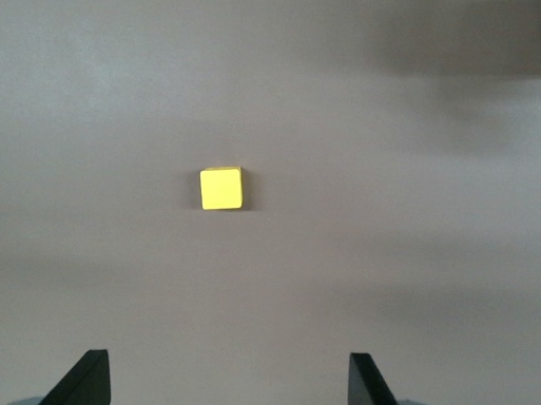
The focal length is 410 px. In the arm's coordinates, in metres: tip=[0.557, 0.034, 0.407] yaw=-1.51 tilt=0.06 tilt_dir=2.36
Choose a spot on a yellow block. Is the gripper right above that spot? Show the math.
Yellow block: pixel (220, 181)
Spot straight below the gripper: (262, 211)
Offset right in the picture: about -0.051 m
Offset up in the picture: about 0.046 m
Picture right, in the arm's axes = (cos(yaw), sin(yaw)) = (cos(-1.51), sin(-1.51)) = (0.061, -0.998)
Picture up, in the arm's axes = (-sin(yaw), cos(yaw)) = (0.998, 0.061)
Move = offset right * picture right + offset up * picture up = -0.051 * (0.061, -0.998) + 0.046 * (0.998, 0.061) = (0.043, 0.054) m
Goal = tip + move = (0.557, 0.034) + (0.043, 0.054) = (0.600, 0.088) m
Length of the move = sqrt(0.043^2 + 0.054^2) = 0.069 m
Lined up (within 0.02 m)? 0.069 >= 0.02, so no
